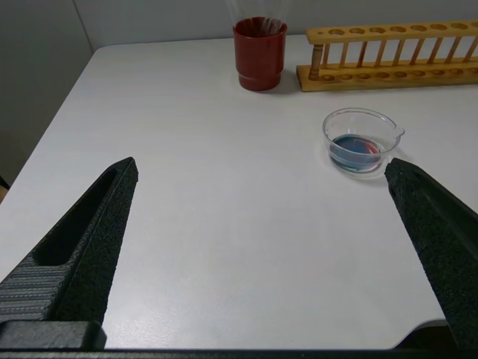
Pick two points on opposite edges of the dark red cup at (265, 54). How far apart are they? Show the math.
True span: about 7.3 cm
Edge pixels: (235, 51), (283, 56)
Apparent span = sqrt((283 - 235)^2 + (56 - 51)^2) = 48 px
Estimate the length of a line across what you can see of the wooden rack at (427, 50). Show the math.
True span: about 9.6 cm
Edge pixels: (426, 22), (429, 86)
Apparent span = sqrt((429 - 426)^2 + (86 - 22)^2) = 64 px
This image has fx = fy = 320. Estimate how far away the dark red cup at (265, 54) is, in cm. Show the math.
Distance from the camera = focal length * true span / apparent span = 320 * 7.3 / 48 = 48.7 cm
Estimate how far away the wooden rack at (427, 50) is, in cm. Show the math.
Distance from the camera = focal length * true span / apparent span = 320 * 9.6 / 64 = 48.0 cm
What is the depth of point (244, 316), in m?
0.273
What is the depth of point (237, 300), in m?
0.283
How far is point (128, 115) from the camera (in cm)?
48.6
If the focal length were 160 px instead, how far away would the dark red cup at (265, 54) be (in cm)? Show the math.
Distance from the camera = focal length * true span / apparent span = 160 * 7.3 / 48 = 24.3 cm
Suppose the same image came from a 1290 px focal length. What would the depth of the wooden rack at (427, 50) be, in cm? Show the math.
Distance from the camera = focal length * true span / apparent span = 1290 * 9.6 / 64 = 193.5 cm
